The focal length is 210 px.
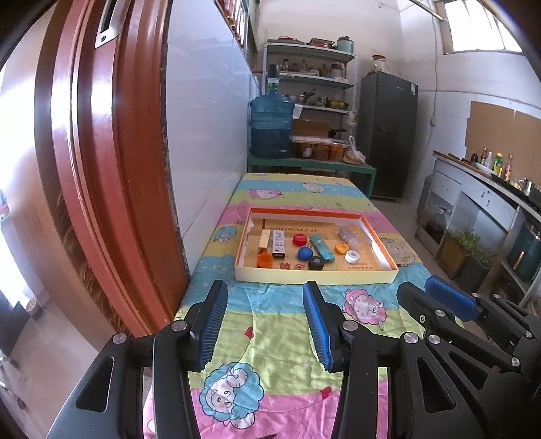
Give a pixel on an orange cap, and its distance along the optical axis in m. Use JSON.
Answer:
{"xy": [264, 260], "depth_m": 0.393}

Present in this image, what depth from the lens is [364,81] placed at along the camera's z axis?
1.719 m

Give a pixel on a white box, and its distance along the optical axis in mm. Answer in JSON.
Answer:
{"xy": [278, 241], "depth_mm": 431}

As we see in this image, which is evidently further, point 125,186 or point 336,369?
point 125,186

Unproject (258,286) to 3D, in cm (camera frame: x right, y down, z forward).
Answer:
(-1.4, 9.3, 34.3)

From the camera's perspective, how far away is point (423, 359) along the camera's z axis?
0.050 meters

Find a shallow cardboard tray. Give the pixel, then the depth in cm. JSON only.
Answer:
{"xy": [314, 275], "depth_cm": 33.5}

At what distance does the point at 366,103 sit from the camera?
5.873 feet

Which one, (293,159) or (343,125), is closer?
(293,159)

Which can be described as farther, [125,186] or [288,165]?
[288,165]

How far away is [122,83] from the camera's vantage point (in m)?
0.130

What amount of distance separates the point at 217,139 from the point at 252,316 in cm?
42.4

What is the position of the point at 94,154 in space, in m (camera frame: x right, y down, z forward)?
(-0.187, -0.084, 0.157)

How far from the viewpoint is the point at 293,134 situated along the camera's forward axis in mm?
1239

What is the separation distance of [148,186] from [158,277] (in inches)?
4.89

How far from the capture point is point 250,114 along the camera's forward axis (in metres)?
1.119

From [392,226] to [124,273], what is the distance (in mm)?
654

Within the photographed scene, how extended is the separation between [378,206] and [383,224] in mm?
1727

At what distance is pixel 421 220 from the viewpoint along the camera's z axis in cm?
142.6

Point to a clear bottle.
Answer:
(350, 235)

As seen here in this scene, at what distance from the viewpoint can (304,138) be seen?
1195 mm

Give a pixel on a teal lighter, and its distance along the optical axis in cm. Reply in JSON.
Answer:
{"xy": [322, 248], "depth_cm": 41.4}

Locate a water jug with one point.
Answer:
[271,127]
